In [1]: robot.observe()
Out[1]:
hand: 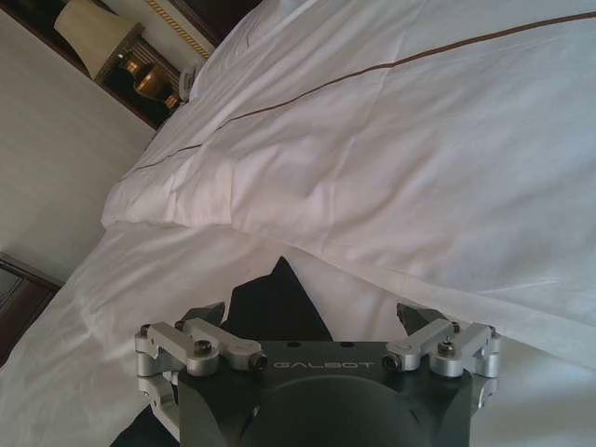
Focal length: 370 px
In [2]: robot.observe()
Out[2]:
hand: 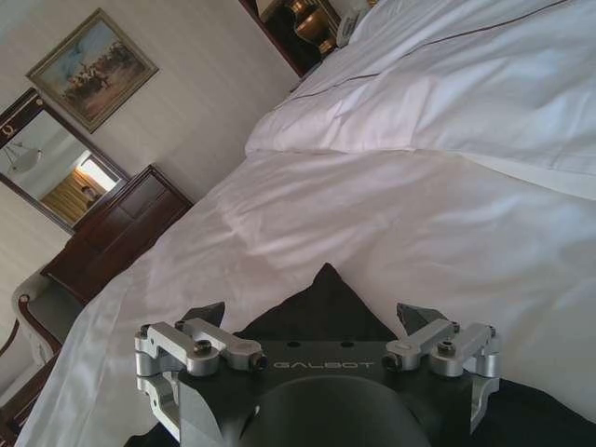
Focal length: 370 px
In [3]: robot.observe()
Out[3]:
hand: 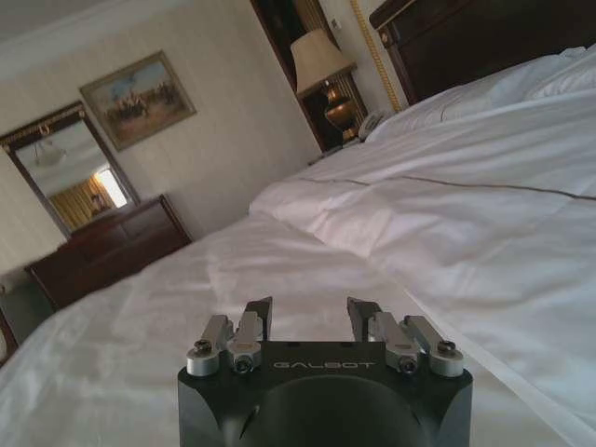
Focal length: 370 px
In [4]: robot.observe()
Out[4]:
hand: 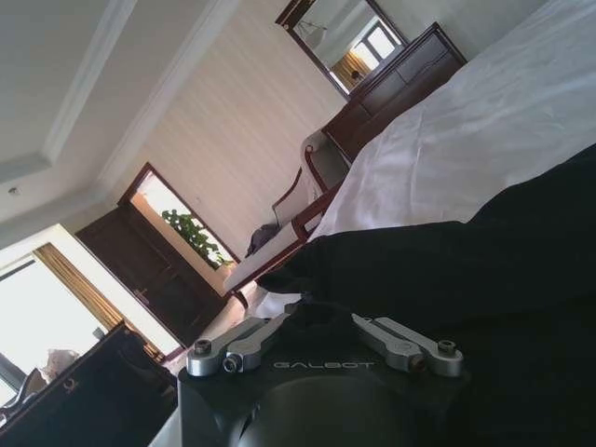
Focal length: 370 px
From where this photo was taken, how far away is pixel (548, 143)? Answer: The depth is 36.4 centimetres.
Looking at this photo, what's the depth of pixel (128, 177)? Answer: It's 483.8 centimetres away.
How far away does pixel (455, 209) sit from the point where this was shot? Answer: 38.6 centimetres, roughly.
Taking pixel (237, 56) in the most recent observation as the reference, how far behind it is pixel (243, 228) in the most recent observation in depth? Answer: Pixel (243, 228) in the most recent observation is farther by 85.0 centimetres.
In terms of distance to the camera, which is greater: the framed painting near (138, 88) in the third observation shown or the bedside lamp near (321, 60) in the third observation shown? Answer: Looks like the framed painting.
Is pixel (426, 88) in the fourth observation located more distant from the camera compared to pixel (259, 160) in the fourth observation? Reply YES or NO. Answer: NO
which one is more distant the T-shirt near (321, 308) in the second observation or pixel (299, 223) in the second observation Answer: Pixel (299, 223) in the second observation, by depth.
